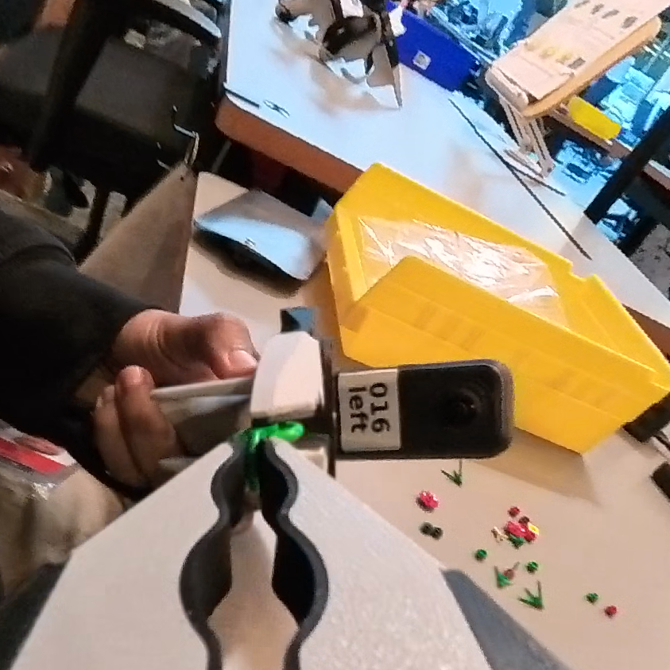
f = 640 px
Distance, the surface at 323,635 to the yellow plastic bin at 485,316? Report lengths in millimetres. Answer in JSON.
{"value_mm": 484}
what is distance of the yellow plastic bin at 485,316 to the camera
Report lengths in millimetres. Answer in JSON.
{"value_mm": 544}
distance camera the surface at 390,619
Report lengths in millimetres. Answer in JSON.
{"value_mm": 80}
How far into the scene is the surface at 389,145, counting from the camera? Report lengths in millimetres. Answer in JSON.
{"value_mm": 1024}
The surface at 513,245 — depth? Report lengths in millimetres. Answer in JSON.
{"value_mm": 727}
From the camera, how far is the surface at 300,337? Report lengths in millimetres. Answer in JSON.
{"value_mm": 215}
